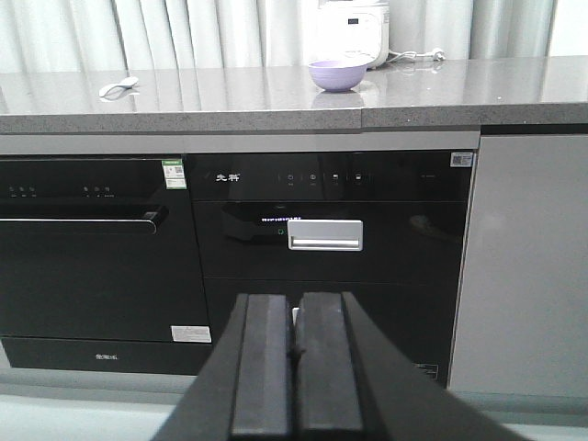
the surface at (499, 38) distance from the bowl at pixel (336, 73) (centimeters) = 70.2
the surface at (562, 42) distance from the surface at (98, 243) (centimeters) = 140.4
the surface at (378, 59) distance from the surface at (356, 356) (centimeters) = 129.2
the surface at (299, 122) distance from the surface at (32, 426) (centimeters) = 109.7
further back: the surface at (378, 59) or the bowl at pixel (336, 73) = surface at (378, 59)
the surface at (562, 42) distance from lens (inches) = 53.3
